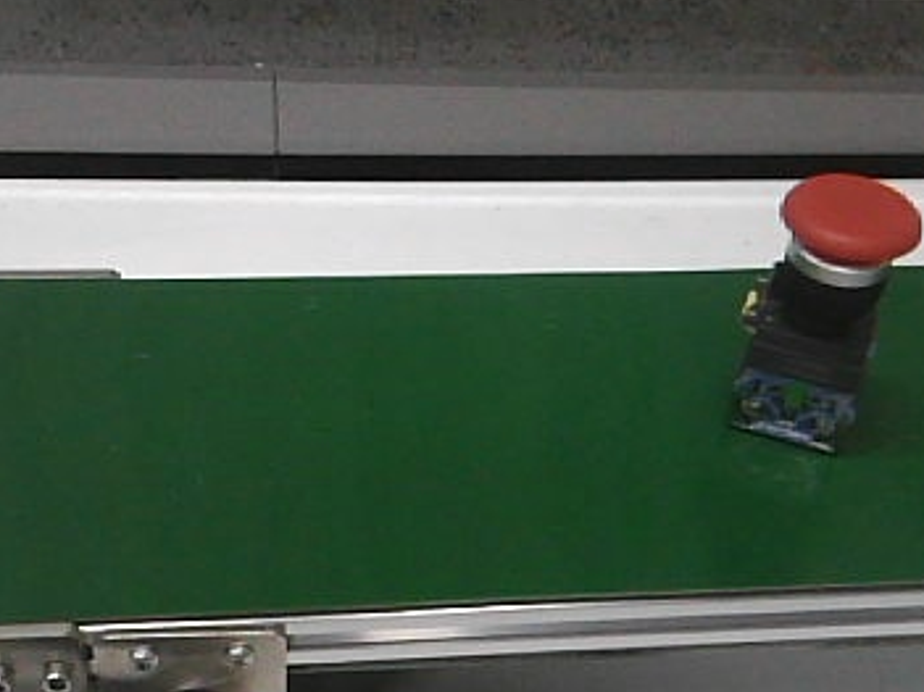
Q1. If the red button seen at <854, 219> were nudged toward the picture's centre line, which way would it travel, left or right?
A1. left

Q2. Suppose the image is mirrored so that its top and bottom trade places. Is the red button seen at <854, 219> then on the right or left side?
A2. right

